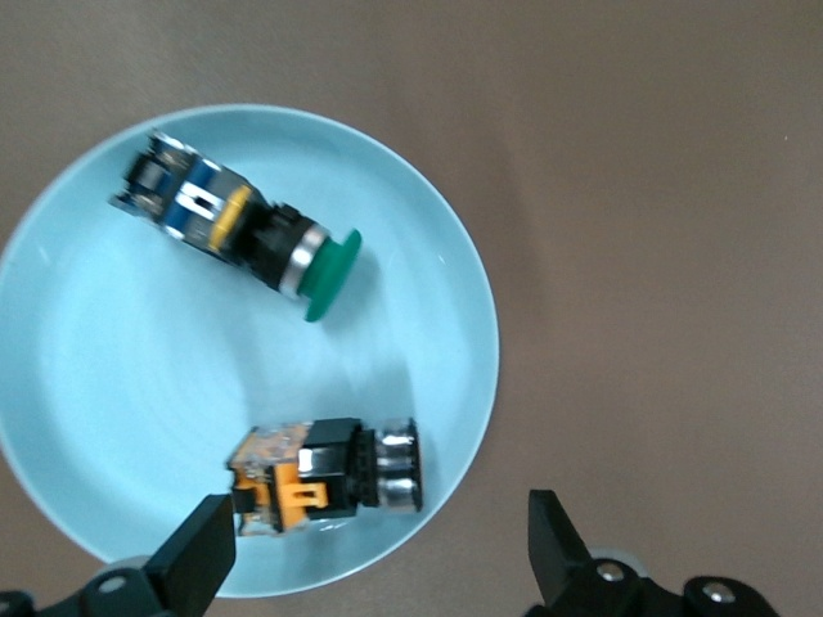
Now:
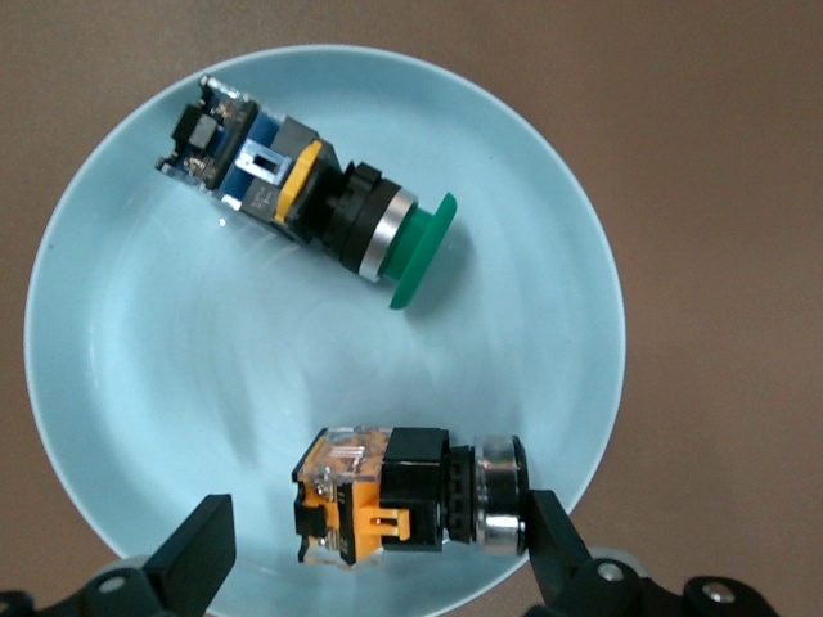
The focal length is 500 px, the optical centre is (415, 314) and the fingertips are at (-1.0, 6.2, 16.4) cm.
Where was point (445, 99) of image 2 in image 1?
[357, 152]
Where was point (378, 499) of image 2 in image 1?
[298, 476]
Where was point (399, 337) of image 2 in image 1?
[317, 344]
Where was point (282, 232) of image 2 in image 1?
[216, 257]
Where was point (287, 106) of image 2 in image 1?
[225, 150]
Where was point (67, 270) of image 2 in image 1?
[26, 285]
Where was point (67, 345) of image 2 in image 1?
[22, 352]
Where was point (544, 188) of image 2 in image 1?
[437, 225]
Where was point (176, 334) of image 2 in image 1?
[123, 343]
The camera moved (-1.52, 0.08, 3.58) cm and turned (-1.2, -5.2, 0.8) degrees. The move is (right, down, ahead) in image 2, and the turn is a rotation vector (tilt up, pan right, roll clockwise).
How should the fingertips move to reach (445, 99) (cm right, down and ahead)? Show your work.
In image 1: (357, 152)
Lens distortion: small
Corrected for the turn = (357, 152) rotated by (1.2, 5.2, -0.8) degrees = (400, 142)
Shift in x = 400 - 445 = -45 px
Pixels from centre = 400 - 415 = -15 px
Depth = (focal length × move right - pixels from centre × move ahead) / shift = (500 × (-1.52) - (-15) × 3.58) / (-45) = (-760 - (-53.7)) / (-45) = -706.3 / (-45) = 15.7 cm
Right of the camera = (x - centre x) × depth / focal length = (445 - 415) × 15.7 / 500 = 0.9 cm
Down from the camera = (y - centre y) × depth / focal length = (99 - 314) × 15.7 / 500 = -6.8 cm
From the fingertips = (right, down, depth) - fingertips = (0.9, -6.8, 15.7) - (-1.0, 6.2, 16.4) = (1.9, -13.0, -0.7) cm
If I closed now, would that point be between the fingertips? no
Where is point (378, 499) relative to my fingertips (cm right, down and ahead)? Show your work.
In image 1: (298, 476)
Lens distortion: small
Corrected for the turn = (298, 476) rotated by (1.2, 5.2, -0.8) degrees = (348, 463)
Shift in y = 463 - 499 = -36 px
Pixels from centre = 463 - 314 = 149 px
Depth = (focal length × move down - pixels from centre × move ahead) / shift = (500 × 0.08 - 149 × 3.58) / (-36) = (40 - 533.42) / (-36) = -493.42 / (-36) = 13.7 cm
Right of the camera = (x - centre x) × depth / focal length = (378 - 415) × 13.7 / 500 = -1.0 cm
Down from the camera = (y - centre y) × depth / focal length = (499 - 314) × 13.7 / 500 = 5.1 cm
From the fingertips = (right, down, depth) - fingertips = (-1.0, 5.1, 13.7) - (-1.0, 6.2, 16.4) = (0.0, -1.1, -2.7) cm
If I closed now, would that point be between the fingertips? maybe
